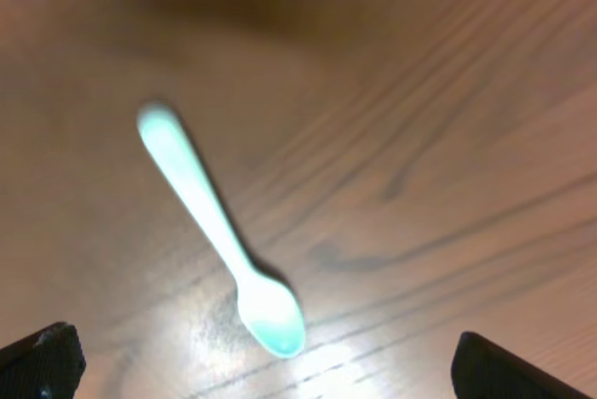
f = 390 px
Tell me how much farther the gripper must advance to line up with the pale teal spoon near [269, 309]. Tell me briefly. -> Looks like 11.6 centimeters.
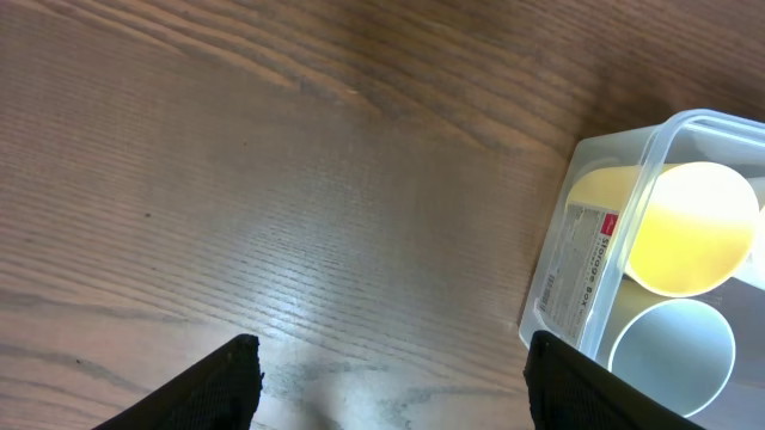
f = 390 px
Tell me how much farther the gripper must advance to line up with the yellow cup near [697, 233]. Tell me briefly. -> Looks like 12.9 centimeters.
